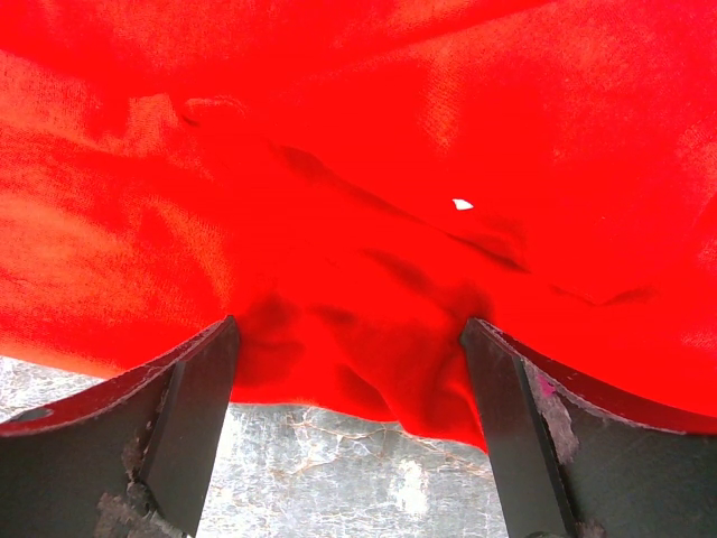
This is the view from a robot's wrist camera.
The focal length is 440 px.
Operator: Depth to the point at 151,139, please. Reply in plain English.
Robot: The point at 151,139 has a depth from the camera of 138 millimeters.
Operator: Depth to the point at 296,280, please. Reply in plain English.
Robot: The point at 296,280 has a depth from the camera of 147 millimeters.
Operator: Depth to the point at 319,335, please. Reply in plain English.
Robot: The point at 319,335 has a depth from the camera of 148 millimeters.
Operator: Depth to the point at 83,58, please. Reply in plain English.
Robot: The point at 83,58 has a depth from the camera of 139 millimeters.
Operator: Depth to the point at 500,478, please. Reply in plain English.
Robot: The point at 500,478 has a depth from the camera of 117 millimeters.
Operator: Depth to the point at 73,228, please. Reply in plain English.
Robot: The point at 73,228 has a depth from the camera of 144 millimeters.
